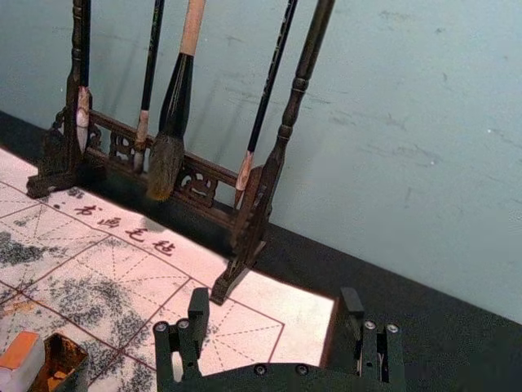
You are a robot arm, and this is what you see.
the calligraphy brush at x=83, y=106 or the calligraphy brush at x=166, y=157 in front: the calligraphy brush at x=166, y=157
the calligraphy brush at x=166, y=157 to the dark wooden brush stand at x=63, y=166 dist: 17.2 centimetres
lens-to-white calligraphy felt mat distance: 29.2 centimetres
